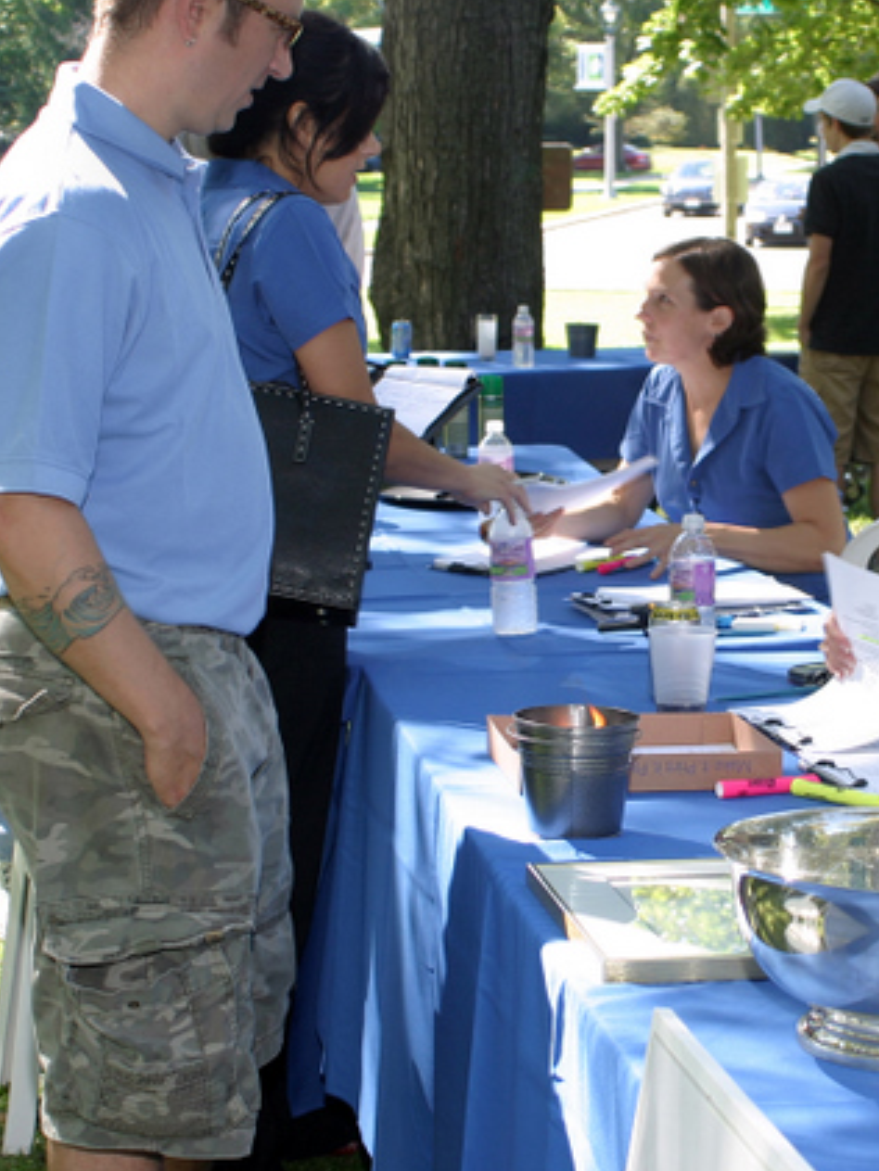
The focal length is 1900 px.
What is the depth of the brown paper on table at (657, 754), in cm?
223.2
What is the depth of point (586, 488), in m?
3.701
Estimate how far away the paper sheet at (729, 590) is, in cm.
333.0
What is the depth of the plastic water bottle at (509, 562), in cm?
304.3
